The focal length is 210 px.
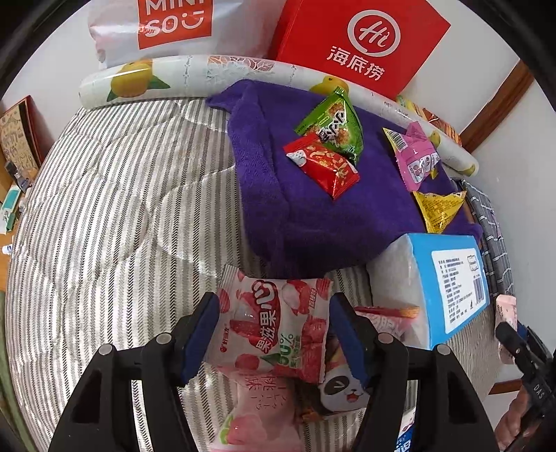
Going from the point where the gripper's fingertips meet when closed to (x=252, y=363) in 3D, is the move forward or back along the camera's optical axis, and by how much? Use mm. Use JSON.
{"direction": "back", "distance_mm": 31}

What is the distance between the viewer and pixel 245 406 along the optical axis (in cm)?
8.8

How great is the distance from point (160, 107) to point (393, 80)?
1.156 ft

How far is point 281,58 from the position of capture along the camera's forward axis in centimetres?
21.8

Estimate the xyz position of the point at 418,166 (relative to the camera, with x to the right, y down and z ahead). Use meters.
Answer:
(0.195, -0.102, 0.229)

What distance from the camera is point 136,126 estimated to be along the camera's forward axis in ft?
0.567

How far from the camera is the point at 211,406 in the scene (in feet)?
0.332

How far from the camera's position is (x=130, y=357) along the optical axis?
0.202 feet

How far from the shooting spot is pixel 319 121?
199mm

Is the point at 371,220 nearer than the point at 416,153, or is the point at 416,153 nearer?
the point at 371,220

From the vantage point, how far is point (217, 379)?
0.364ft

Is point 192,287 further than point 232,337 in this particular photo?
Yes

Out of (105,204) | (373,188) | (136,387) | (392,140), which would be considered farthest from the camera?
(392,140)

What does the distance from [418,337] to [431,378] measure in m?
0.072

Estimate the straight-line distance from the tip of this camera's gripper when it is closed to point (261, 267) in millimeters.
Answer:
28

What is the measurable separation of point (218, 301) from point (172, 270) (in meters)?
0.048

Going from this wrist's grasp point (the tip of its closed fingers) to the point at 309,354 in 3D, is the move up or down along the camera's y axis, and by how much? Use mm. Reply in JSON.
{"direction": "down", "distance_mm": 26}

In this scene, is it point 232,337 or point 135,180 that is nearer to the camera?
point 232,337

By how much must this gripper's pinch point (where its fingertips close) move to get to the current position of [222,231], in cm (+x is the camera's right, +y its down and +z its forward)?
(-3.8, -4.2, 2.4)

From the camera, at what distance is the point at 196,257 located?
0.142 metres

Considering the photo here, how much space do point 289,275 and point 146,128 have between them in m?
0.208

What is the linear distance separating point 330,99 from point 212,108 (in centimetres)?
13.5

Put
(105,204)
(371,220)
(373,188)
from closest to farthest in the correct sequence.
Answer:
(105,204)
(371,220)
(373,188)

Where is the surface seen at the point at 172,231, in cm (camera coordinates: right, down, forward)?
(-7.5, -0.7, 14.3)

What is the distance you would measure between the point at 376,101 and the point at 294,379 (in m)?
0.340

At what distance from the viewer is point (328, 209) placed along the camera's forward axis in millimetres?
182

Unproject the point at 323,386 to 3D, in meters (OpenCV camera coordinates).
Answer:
(0.027, 0.080, 0.096)
